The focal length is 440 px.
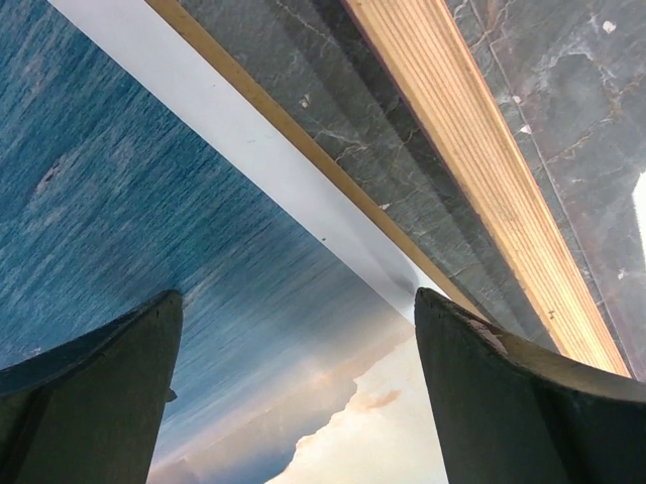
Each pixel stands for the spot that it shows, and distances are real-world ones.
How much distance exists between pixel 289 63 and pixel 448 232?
0.248 ft

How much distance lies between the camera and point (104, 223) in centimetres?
13.4

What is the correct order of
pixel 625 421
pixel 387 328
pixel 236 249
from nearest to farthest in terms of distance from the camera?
1. pixel 625 421
2. pixel 236 249
3. pixel 387 328

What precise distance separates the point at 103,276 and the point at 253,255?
2.05 inches

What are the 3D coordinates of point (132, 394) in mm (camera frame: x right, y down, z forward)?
(-46, 37, 102)

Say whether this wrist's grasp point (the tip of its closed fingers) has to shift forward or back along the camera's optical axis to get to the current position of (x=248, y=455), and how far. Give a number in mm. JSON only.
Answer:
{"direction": "forward", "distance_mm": 53}

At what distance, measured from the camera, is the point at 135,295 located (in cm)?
14.9

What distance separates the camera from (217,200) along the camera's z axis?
0.133 meters

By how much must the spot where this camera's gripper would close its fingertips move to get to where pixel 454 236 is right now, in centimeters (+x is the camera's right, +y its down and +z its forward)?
(5.4, -2.1, 0.2)

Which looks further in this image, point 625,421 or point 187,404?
point 187,404

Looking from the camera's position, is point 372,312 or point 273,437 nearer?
point 372,312

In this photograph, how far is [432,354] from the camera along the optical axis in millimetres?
129

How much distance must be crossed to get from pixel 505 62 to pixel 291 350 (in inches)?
4.73

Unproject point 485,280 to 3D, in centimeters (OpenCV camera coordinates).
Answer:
(5.9, 1.4, 16.1)

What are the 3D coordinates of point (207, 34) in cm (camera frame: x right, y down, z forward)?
(-3.0, -5.4, 11.1)

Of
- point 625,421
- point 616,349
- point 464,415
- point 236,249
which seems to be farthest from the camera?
point 616,349

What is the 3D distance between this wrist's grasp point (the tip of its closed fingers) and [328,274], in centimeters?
1.4

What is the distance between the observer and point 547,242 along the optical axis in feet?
0.496

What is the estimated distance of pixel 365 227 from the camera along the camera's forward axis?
0.465 feet

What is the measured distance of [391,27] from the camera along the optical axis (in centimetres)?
11.5

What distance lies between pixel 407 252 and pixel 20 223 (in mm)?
125

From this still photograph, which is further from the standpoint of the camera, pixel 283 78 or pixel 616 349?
pixel 616 349

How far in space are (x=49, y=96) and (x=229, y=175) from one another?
5.2 centimetres

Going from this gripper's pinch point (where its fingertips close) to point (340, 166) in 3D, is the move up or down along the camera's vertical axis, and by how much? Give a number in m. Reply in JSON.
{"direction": "up", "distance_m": 0.042}

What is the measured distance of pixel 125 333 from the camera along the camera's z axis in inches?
3.92

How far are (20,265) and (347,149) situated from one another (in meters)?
0.114

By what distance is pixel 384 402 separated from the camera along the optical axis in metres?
0.188
